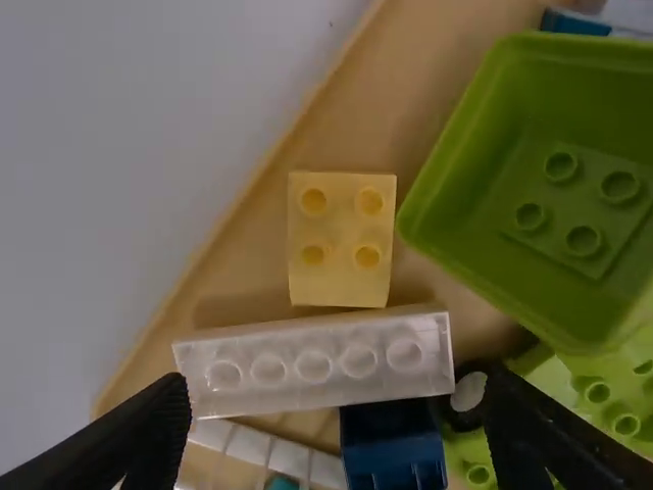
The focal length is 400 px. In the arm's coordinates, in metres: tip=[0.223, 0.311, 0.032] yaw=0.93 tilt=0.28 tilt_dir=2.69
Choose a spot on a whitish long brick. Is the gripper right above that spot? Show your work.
Whitish long brick: at (314, 365)
Going straight down, the gripper lands at: (343, 326)
Offset right in the picture ≈ -0.011 m
Offset up in the picture ≈ -0.016 m
Picture right, in the arm's axes = (cos(yaw), sin(yaw)) = (cos(0.93), sin(0.93)) = (0.598, 0.802)
Picture up, in the arm's axes = (-sin(yaw), cos(yaw)) = (-0.802, 0.598)
Move = offset right × picture right + offset up × picture up = -0.011 × (0.598, 0.802) + (-0.016) × (-0.802, 0.598) = (0.006, -0.018) m
Goal = tip + move = (0.223, 0.311) + (0.006, -0.018) = (0.229, 0.293) m
Distance to move = √(0.006² + (-0.018)²) = 0.019 m
Lined up (within 0.02 m)? 0.019 < 0.02, so yes
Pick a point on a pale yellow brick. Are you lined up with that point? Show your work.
Pale yellow brick: at (342, 240)
Going straight down, the gripper lands at: (343, 326)
Offset right in the picture ≈ -0.001 m
Offset up in the picture ≈ 0.029 m
Picture right, in the arm's axes = (cos(yaw), sin(yaw)) = (cos(0.93), sin(0.93)) = (0.598, 0.802)
Picture up, in the arm's axes = (-sin(yaw), cos(yaw)) = (-0.802, 0.598)
Move = offset right × picture right + offset up × picture up = -0.001 × (0.598, 0.802) + 0.029 × (-0.802, 0.598) = (-0.024, 0.017) m
Goal = tip + move = (0.223, 0.311) + (-0.024, 0.017) = (0.199, 0.328) m
Distance to move = √((-0.024)² + 0.017²) = 0.029 m
Lined up (within 0.02 m)? 0.029 ≥ 0.02, so no
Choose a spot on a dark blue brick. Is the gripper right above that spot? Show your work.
Dark blue brick: at (393, 449)
Going straight down, the gripper lands at: (343, 326)
Offset right in the picture ≈ 0.016 m
Offset up in the picture ≈ -0.037 m
Picture right, in the arm's axes = (cos(yaw), sin(yaw)) = (cos(0.93), sin(0.93)) = (0.598, 0.802)
Picture up, in the arm's axes = (-sin(yaw), cos(yaw)) = (-0.802, 0.598)
Move = offset right × picture right + offset up × picture up = 0.016 × (0.598, 0.802) + (-0.037) × (-0.802, 0.598) = (0.039, -0.009) m
Goal = tip + move = (0.223, 0.311) + (0.039, -0.009) = (0.262, 0.302) m
Distance to move = √(0.039² + (-0.009)²) = 0.040 m
Lined up (within 0.02 m)? 0.040 ≥ 0.02, so no
